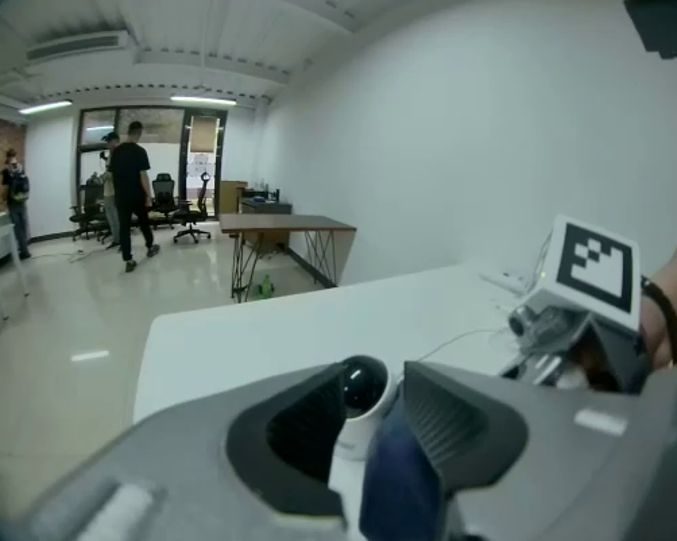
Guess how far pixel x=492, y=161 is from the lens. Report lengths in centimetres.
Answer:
74.0
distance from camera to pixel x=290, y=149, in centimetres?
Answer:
259.1
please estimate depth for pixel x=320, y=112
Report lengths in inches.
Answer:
75.9
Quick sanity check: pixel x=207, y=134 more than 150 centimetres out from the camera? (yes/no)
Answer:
Yes
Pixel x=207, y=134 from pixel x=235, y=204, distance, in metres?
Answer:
1.670
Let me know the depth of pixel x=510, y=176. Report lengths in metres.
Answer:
0.687
